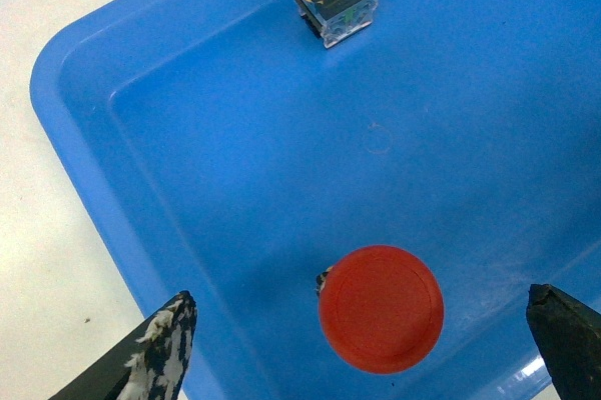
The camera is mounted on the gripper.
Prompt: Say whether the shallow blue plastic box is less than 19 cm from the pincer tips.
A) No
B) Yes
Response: B

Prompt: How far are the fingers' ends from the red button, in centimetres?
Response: 1.9 cm.

